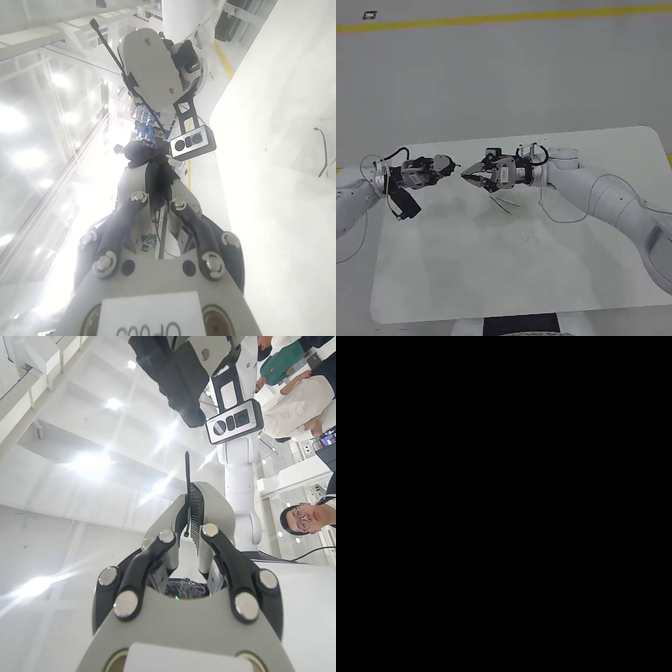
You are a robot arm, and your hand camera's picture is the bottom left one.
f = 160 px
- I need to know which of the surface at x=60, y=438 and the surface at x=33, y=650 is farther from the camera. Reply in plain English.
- Of the surface at x=60, y=438 and the surface at x=33, y=650, the camera is farther from the surface at x=60, y=438.
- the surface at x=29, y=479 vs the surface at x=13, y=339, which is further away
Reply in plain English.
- Between the surface at x=13, y=339 and the surface at x=29, y=479, the one that lies farther from the camera is the surface at x=29, y=479.
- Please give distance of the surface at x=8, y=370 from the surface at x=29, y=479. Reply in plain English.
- The surface at x=29, y=479 lies at a distance from the surface at x=8, y=370 of about 7.6 feet.
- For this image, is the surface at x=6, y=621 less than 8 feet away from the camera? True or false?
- False
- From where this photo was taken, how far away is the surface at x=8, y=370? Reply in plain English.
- The distance between the lens and the surface at x=8, y=370 is 11.8 feet.
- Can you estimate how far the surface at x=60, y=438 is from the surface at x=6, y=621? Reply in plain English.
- Between the surface at x=6, y=621 and the surface at x=60, y=438, the distance is 14.4 feet.
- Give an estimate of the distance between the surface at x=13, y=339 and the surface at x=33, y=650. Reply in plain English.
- The segment joining the surface at x=13, y=339 and the surface at x=33, y=650 has a length of 20.1 feet.
